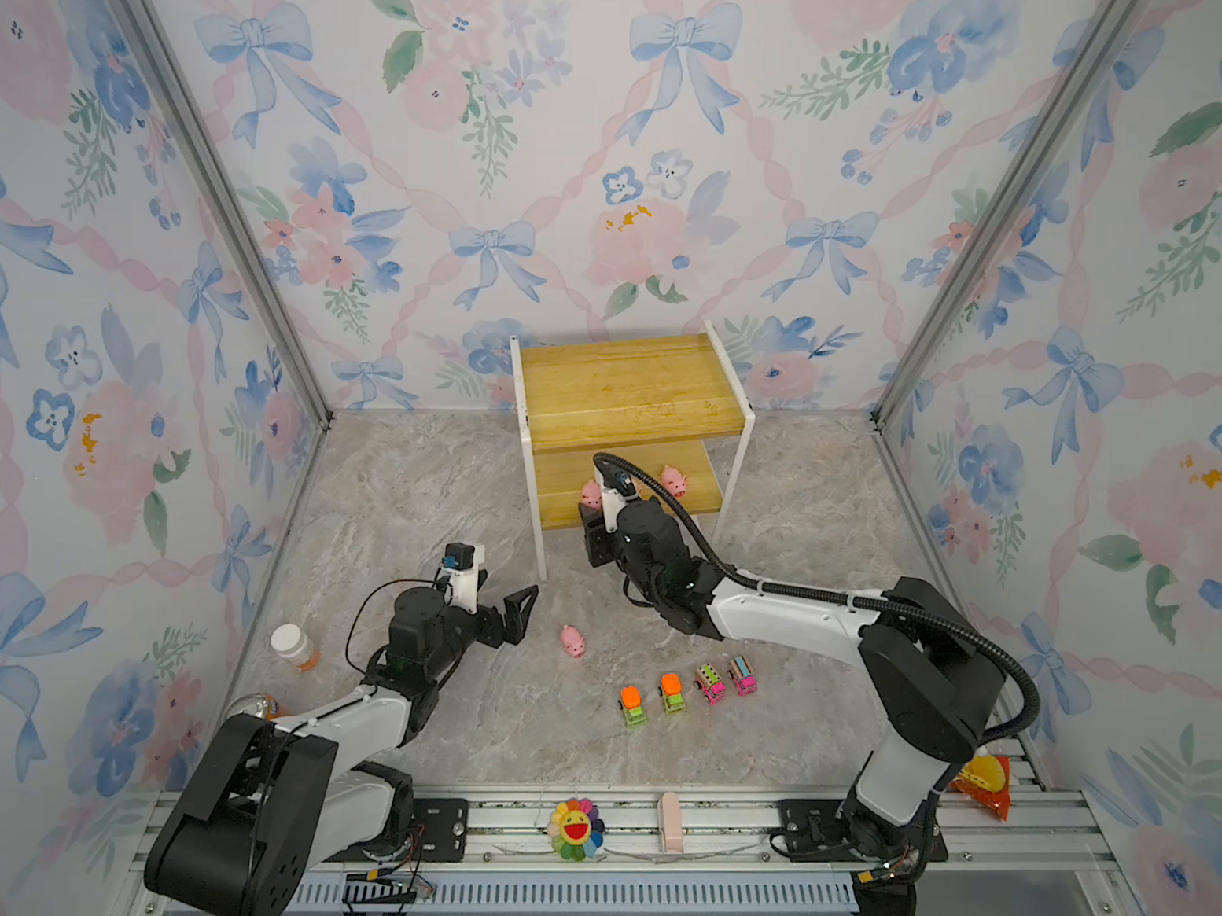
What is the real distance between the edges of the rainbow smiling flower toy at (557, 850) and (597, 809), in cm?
6.9
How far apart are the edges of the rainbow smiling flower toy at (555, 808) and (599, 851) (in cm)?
7.3
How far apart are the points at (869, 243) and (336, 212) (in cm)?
86.4
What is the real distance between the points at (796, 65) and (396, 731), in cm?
96.1
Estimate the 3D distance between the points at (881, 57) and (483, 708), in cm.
104.5
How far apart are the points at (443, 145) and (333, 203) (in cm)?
20.3
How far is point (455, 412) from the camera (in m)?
1.228
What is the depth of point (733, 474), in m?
0.812
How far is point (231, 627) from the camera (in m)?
0.954
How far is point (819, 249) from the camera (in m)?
0.979
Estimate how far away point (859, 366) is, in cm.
116.5
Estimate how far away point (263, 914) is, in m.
0.412
